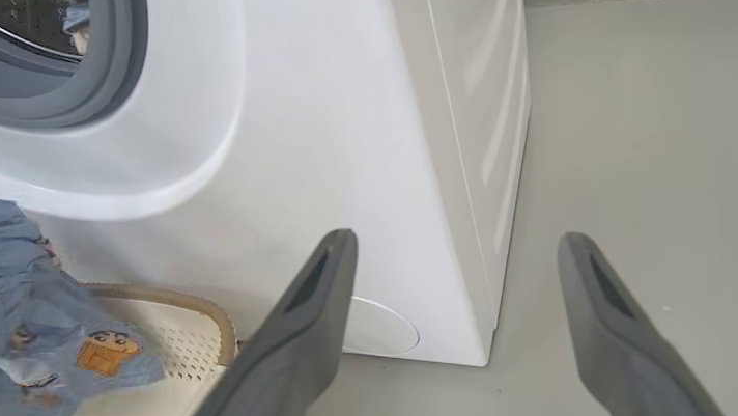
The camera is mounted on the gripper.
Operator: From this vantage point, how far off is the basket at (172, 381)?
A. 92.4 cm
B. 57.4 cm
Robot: B
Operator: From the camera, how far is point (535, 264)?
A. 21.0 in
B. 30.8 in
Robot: A
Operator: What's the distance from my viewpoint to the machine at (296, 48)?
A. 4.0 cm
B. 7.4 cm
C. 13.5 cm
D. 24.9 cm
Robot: D
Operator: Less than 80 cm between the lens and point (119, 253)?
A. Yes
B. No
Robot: A
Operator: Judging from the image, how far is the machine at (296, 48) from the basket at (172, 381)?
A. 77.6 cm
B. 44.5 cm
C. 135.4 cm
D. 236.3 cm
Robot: B
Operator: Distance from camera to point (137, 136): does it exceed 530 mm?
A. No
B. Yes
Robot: A
